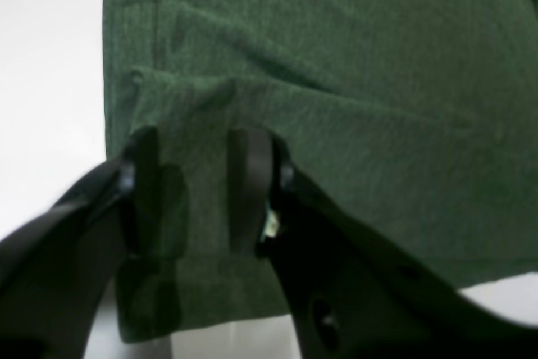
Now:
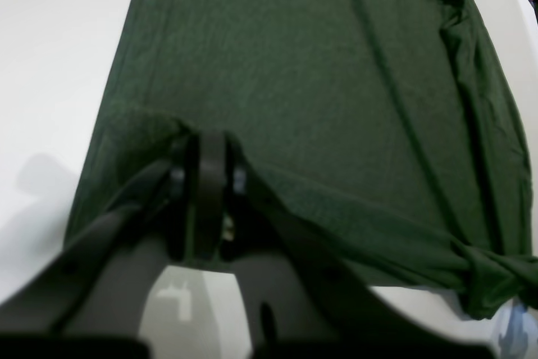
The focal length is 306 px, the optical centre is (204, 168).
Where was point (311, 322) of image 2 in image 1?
on the gripper
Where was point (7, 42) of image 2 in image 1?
out of view
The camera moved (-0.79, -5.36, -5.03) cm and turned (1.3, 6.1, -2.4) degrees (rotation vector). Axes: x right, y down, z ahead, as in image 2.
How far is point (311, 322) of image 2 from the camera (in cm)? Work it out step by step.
In image 1: it moves with the camera, so can't triangulate
Estimated depth ≈ 5.9 cm
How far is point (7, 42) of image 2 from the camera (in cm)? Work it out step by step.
In image 1: out of view, so can't triangulate
Estimated depth ≈ 16.2 cm
